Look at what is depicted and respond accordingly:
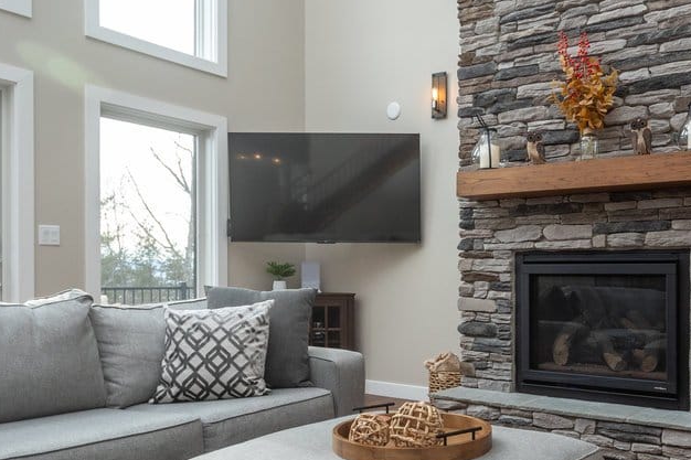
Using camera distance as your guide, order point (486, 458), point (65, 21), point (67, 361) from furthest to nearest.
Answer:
1. point (65, 21)
2. point (67, 361)
3. point (486, 458)

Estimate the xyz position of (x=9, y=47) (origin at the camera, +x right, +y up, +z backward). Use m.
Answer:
(-1.68, 0.91, -3.98)

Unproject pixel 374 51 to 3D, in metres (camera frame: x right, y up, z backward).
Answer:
(0.25, 1.28, -5.10)

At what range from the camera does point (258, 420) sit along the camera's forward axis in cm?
252

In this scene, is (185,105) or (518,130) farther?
(185,105)

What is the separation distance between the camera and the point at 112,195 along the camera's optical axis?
450cm

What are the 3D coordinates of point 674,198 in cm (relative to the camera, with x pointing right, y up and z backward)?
(159, 16, -306)

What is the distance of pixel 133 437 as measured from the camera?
7.15 feet

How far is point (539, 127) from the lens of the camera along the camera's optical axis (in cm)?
363

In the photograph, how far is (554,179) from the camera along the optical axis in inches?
130

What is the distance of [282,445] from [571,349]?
7.12ft

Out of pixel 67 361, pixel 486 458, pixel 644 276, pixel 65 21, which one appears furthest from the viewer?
pixel 65 21

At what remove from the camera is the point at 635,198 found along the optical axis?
3.22 metres

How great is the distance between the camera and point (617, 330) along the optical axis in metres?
3.32

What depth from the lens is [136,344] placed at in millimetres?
2794

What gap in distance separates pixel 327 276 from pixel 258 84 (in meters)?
1.47

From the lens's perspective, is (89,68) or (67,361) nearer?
(67,361)

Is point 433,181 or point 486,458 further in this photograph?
point 433,181

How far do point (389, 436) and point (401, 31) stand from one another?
12.3 feet

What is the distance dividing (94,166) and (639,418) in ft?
10.9

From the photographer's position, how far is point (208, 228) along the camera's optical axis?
497cm

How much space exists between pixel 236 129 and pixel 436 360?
2228 millimetres

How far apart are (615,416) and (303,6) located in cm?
404
